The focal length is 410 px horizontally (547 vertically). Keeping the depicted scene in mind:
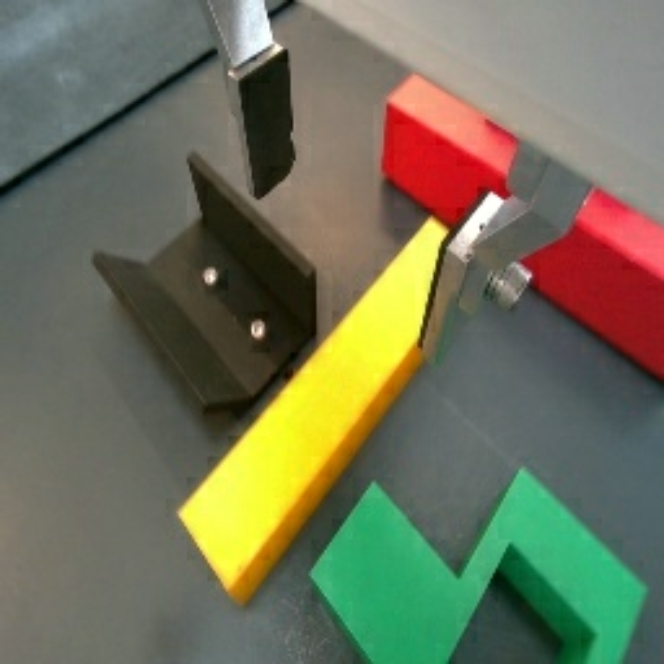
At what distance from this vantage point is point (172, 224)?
321 millimetres

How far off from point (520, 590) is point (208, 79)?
1.364ft

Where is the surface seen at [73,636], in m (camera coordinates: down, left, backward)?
(0.114, 0.125, -0.200)

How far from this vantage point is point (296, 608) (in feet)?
0.667

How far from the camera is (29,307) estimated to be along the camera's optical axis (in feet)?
0.949

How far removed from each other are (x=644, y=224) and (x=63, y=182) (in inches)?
16.92

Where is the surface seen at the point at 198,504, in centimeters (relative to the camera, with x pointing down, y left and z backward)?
(6.1, 5.9, -19.0)

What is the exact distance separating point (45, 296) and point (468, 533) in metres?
0.308

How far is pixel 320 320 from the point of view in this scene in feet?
0.911

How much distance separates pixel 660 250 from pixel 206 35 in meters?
0.418

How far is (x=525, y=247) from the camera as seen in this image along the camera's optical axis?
0.099 m

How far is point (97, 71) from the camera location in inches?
14.59

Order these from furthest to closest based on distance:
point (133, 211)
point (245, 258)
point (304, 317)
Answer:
point (133, 211)
point (245, 258)
point (304, 317)

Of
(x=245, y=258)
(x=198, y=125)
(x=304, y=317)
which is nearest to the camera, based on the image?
(x=304, y=317)

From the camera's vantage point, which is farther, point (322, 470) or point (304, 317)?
point (304, 317)

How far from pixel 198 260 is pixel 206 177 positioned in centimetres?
4.7

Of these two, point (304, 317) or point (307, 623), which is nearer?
point (307, 623)

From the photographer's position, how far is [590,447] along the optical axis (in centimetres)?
23.5

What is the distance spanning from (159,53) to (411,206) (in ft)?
0.910

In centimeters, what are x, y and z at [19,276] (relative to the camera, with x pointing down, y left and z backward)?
(-3.1, 23.0, -30.2)

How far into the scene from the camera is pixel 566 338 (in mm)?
267

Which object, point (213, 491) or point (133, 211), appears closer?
point (213, 491)

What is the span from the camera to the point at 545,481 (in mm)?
227
